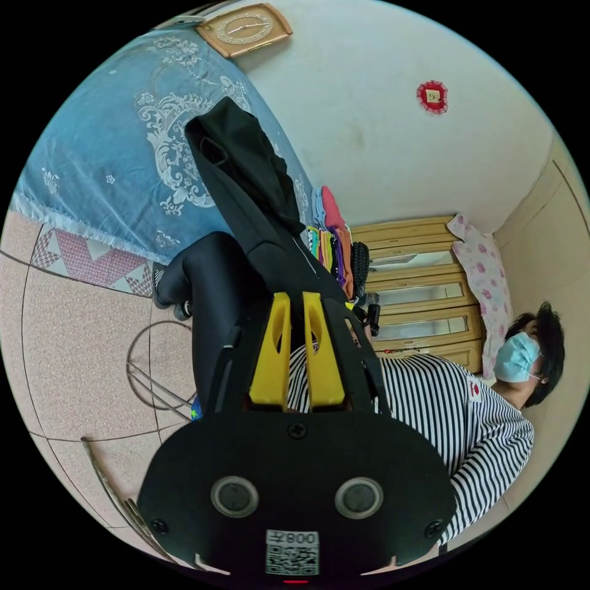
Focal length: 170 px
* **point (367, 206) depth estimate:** 168 cm
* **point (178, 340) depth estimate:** 79 cm
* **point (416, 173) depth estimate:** 108 cm
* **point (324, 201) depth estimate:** 125 cm
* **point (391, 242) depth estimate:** 177 cm
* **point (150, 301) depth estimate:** 66 cm
